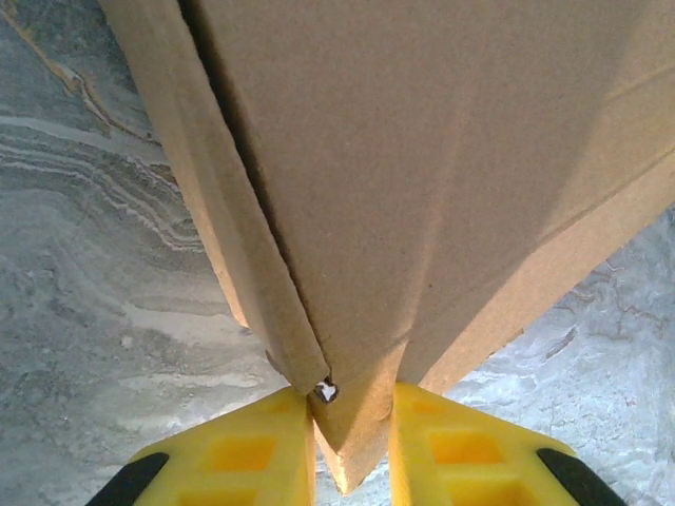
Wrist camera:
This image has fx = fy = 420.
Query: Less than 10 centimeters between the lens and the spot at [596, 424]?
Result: No.
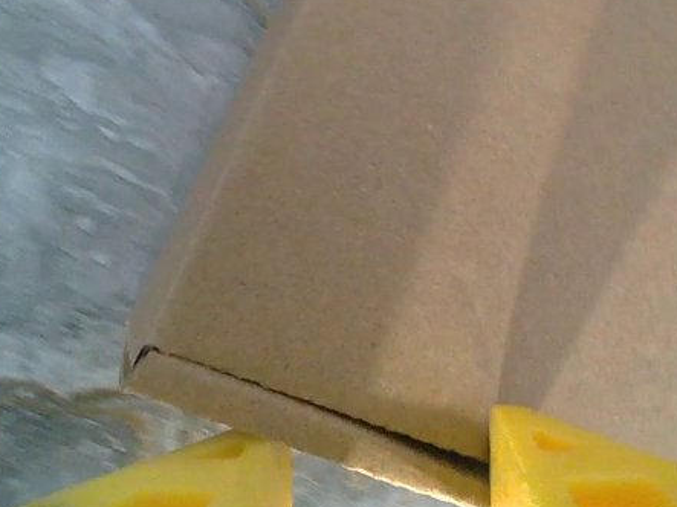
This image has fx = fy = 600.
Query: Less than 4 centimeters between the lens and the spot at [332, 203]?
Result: No.
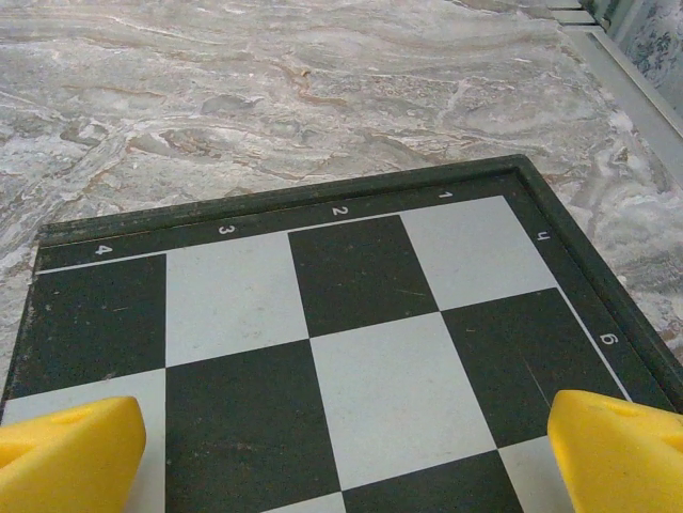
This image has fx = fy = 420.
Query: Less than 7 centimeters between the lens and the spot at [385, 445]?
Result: No.
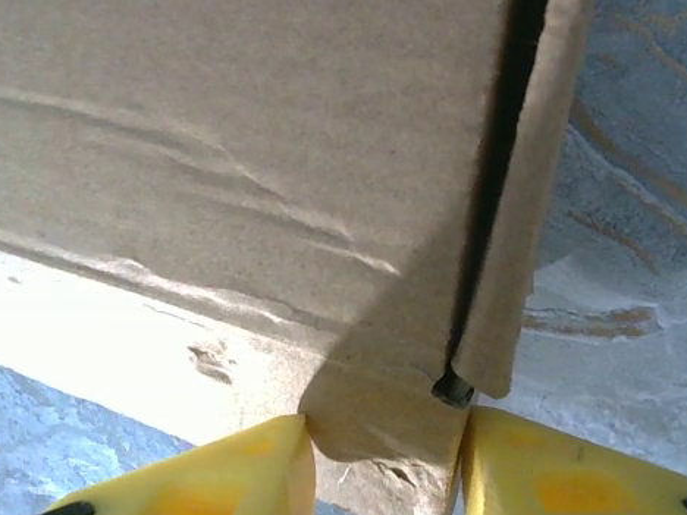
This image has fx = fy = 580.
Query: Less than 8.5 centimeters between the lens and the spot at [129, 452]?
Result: No.
